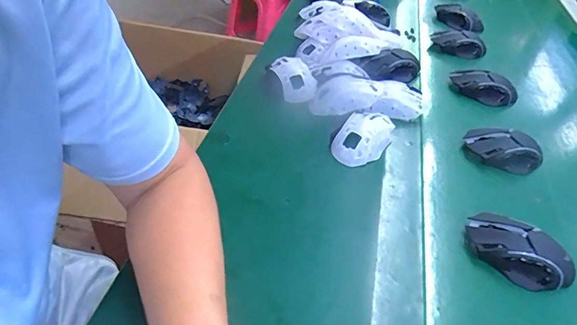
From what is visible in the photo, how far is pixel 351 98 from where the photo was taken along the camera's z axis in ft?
1.952

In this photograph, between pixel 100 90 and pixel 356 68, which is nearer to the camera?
pixel 100 90

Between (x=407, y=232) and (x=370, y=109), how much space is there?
22.5cm

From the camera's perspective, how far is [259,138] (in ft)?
1.863

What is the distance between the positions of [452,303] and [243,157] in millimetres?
302

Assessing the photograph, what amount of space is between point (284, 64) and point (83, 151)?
385 millimetres

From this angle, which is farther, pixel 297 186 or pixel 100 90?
pixel 297 186

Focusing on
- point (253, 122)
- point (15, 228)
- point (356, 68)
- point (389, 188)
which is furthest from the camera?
point (356, 68)

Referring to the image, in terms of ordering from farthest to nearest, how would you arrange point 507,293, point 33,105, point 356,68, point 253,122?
point 356,68 > point 253,122 > point 507,293 > point 33,105

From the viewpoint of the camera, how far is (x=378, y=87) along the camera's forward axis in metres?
0.606

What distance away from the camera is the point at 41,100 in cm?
27.0

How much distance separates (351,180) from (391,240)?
0.100 m

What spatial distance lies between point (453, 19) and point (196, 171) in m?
0.755

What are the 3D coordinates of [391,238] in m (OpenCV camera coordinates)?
(0.116, 0.086, 0.452)

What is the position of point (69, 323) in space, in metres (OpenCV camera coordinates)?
(-0.229, 0.169, 0.419)

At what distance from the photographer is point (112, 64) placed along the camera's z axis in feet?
0.998

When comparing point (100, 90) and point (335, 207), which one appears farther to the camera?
point (335, 207)

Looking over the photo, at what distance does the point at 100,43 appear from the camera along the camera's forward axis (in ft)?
0.951

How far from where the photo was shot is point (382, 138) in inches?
21.66

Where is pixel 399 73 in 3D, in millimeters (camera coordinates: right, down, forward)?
(188, -149, 674)

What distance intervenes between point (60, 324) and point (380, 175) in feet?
1.318

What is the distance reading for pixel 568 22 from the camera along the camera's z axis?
0.977m

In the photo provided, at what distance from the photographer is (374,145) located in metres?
0.535
